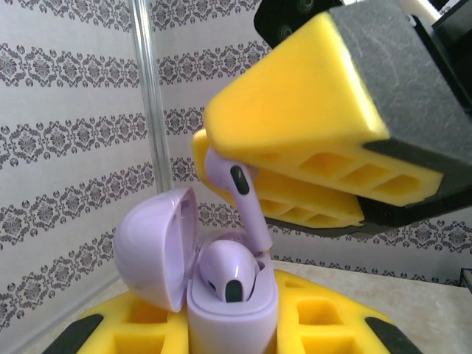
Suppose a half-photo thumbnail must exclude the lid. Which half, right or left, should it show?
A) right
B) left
A
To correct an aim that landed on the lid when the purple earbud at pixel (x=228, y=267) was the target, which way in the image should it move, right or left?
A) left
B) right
B
